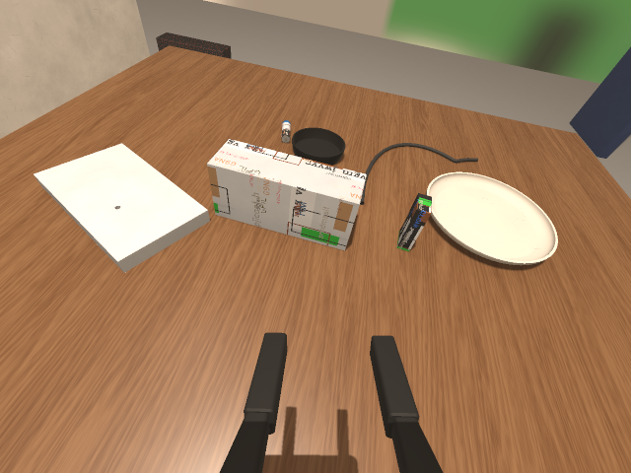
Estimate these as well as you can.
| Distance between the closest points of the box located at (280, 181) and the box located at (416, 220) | 6.1 cm |
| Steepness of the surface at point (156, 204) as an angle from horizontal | 0 deg |
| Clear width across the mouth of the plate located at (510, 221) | 17.1 cm |
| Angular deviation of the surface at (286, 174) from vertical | 90 deg |
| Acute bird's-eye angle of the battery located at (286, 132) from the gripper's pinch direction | 86 deg |
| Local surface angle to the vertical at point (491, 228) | 90 deg |
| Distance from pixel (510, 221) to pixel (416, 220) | 19.2 cm |
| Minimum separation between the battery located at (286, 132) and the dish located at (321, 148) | 0.8 cm |
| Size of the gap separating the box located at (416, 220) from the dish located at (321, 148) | 15.1 cm |
